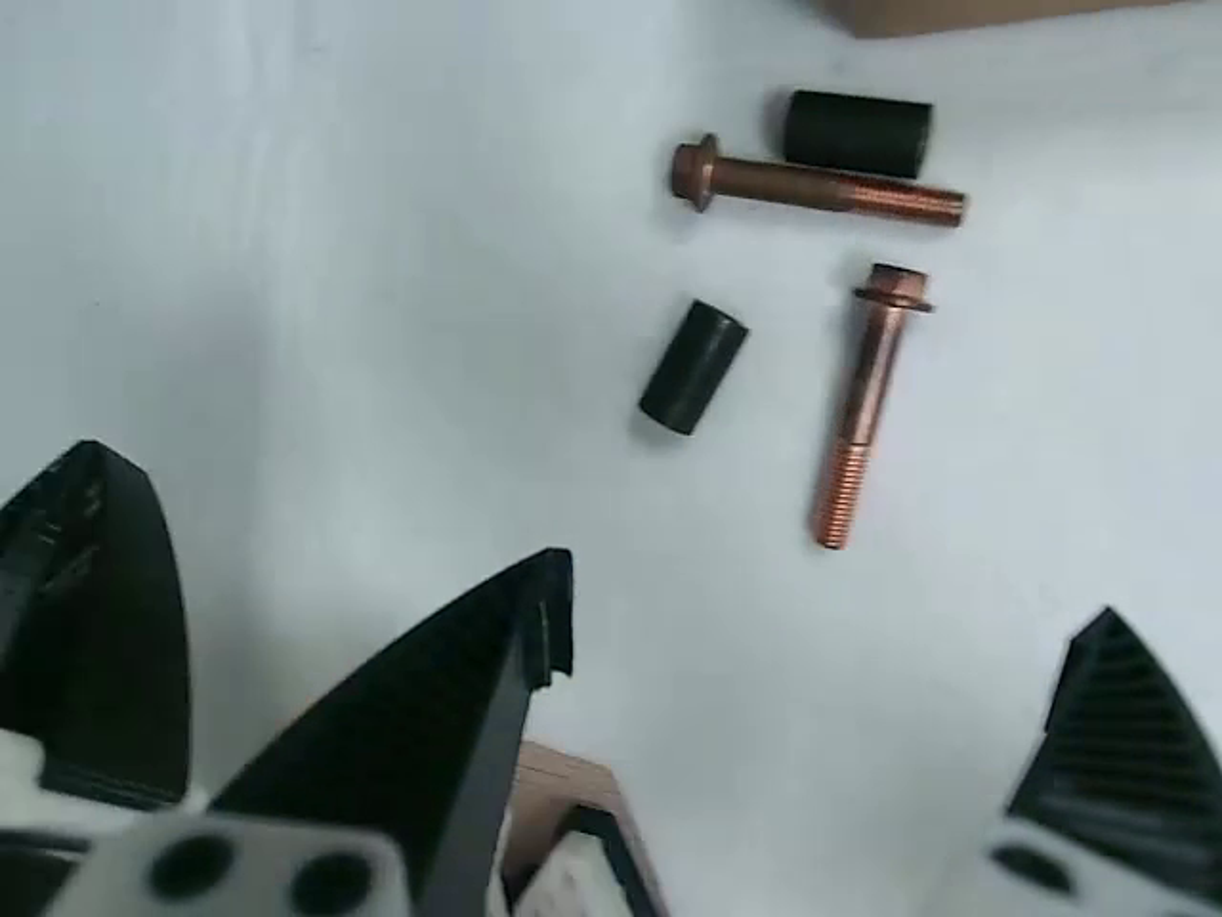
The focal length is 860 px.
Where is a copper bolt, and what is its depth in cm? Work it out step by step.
Pixel: (820, 186)
Edges: (670, 170), (937, 187)
Apparent span = sqrt((937 - 670)^2 + (187 - 170)^2) = 268 px
Actual span ≈ 6.7 cm
Distance = focal length * actual span / apparent span = 860 * 6.7 / 268 = 21.5 cm
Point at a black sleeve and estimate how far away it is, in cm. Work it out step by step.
Pixel: (858, 130)
Edges: (783, 124), (927, 143)
Apparent span = sqrt((927 - 783)^2 + (143 - 124)^2) = 145 px
Actual span ≈ 3.5 cm
Distance = focal length * actual span / apparent span = 860 * 3.5 / 145 = 20.8 cm
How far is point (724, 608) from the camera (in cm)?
24.7
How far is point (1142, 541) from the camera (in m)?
0.206
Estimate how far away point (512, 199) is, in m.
0.260
